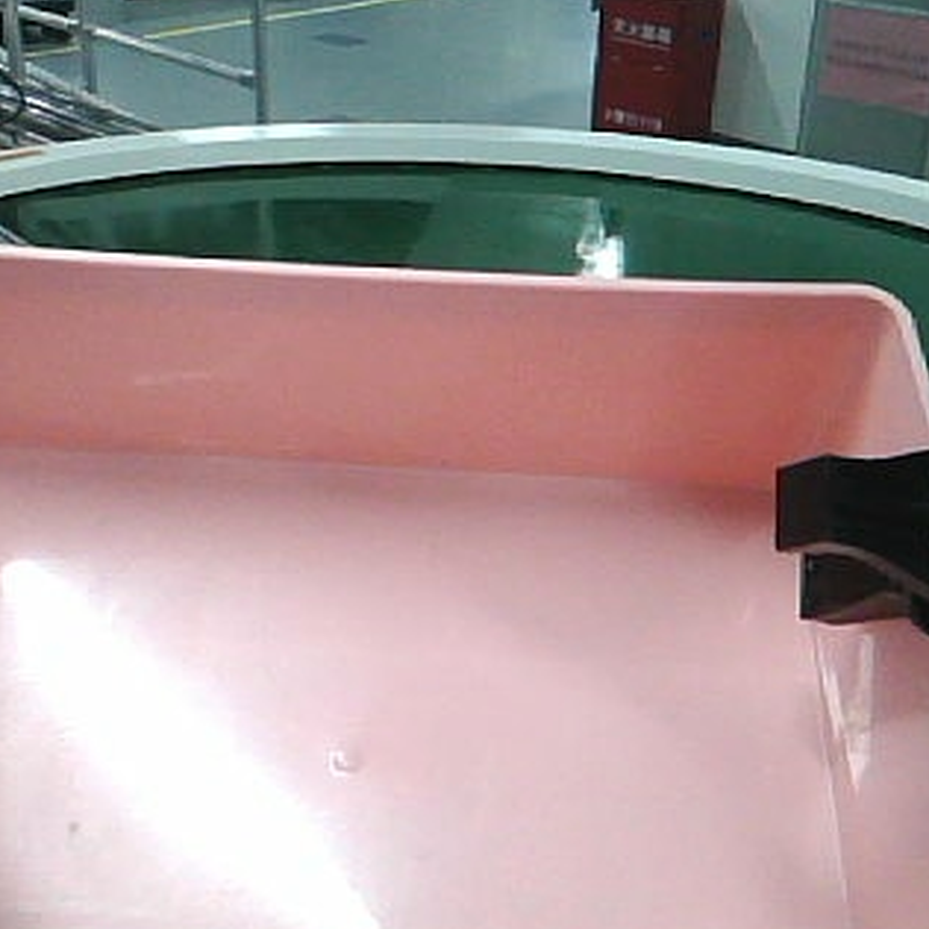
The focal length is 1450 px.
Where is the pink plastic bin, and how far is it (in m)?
(324, 704), 0.459 m
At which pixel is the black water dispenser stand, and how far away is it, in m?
(889, 22), 3.279 m
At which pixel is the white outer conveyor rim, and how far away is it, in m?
(892, 186), 1.596 m
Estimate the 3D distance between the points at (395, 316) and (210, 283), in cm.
5.8
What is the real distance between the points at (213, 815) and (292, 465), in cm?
13.0
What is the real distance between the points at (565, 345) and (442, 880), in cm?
16.7
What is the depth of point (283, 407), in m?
0.489
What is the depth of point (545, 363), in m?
0.461
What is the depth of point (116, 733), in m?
0.453
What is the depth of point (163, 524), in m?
0.498
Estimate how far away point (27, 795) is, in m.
0.443
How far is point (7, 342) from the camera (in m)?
0.467
